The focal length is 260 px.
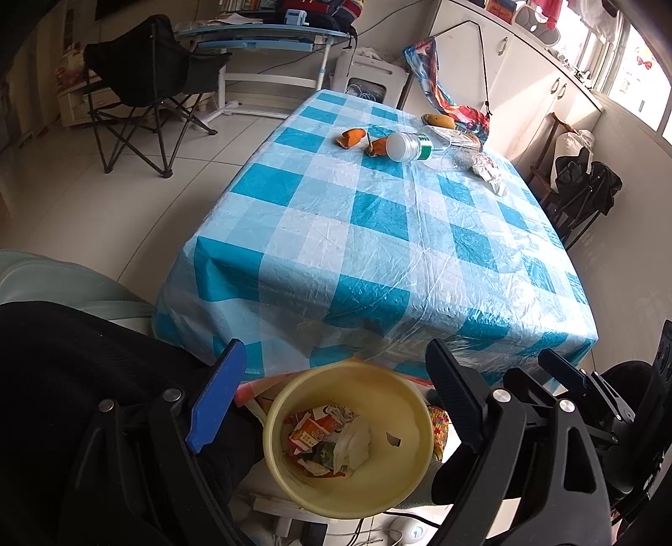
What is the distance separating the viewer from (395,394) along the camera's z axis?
1.105 feet

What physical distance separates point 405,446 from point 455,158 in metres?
0.431

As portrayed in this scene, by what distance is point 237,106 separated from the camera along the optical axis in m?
1.293

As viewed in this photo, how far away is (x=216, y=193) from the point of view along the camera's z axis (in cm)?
83.2

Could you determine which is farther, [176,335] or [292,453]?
[292,453]

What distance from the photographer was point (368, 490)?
294 millimetres

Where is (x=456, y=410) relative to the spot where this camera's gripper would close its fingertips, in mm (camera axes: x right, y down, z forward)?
(44, 15, -54)

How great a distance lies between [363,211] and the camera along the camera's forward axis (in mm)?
234

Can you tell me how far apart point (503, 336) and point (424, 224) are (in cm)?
13.3

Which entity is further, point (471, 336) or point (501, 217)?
point (501, 217)

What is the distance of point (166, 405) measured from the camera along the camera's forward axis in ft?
0.197

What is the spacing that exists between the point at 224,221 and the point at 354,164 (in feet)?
0.560

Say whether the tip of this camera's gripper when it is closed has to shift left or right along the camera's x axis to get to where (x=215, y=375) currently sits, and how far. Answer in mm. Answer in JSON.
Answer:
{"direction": "left", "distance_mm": 44}

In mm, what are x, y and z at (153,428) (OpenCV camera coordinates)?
(-50, 43, 49)

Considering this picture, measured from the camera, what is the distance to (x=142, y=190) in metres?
0.772

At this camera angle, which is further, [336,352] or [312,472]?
[312,472]

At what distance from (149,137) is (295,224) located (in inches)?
55.71

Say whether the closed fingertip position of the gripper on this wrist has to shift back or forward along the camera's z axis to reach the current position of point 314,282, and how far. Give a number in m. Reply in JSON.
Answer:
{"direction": "forward", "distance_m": 0.049}

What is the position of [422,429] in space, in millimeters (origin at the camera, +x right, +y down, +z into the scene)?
(120, 213, 291)

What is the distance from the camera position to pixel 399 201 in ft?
0.850

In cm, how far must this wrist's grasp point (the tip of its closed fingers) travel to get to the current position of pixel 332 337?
10.4

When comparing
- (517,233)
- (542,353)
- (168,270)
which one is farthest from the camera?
(168,270)

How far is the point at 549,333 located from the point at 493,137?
4.609ft

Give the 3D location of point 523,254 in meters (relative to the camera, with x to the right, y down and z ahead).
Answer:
(0.238, -0.023, 0.263)

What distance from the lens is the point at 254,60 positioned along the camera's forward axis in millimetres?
1093

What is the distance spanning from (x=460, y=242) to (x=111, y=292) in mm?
527

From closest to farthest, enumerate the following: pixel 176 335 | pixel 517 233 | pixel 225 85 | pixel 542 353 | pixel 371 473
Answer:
pixel 542 353 < pixel 176 335 < pixel 517 233 < pixel 371 473 < pixel 225 85
